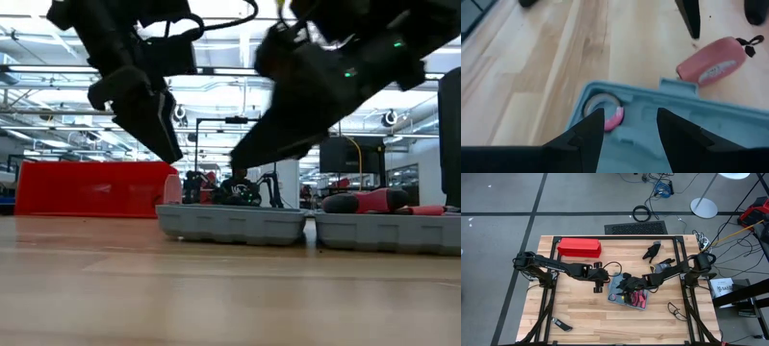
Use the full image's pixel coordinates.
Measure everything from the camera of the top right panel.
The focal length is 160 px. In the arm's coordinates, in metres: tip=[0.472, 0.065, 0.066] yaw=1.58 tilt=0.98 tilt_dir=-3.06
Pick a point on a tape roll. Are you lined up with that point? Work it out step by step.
Tape roll: at (615, 120)
Going straight down, the gripper lands at: (632, 137)
Error right in the image ≈ -0.016 m
Error up in the image ≈ 0.016 m
Image right, in the arm's axes = (cos(yaw), sin(yaw)) = (cos(1.58), sin(1.58)) = (-0.009, 1.000)
Image up, in the arm's axes = (-sin(yaw), cos(yaw)) = (-1.000, -0.009)
Move = error right × image right + error up × image up = -0.016 × (-0.009, 1.000) + 0.016 × (-1.000, -0.009) = (-0.016, -0.016) m
Target = tip + move = (0.472, 0.065) + (-0.016, -0.016) = (0.456, 0.049) m
Distance to move = √((-0.016)² + (-0.016)²) = 0.023 m
Lined up (within 0.02 m)? 0.023 ≥ 0.02, so no
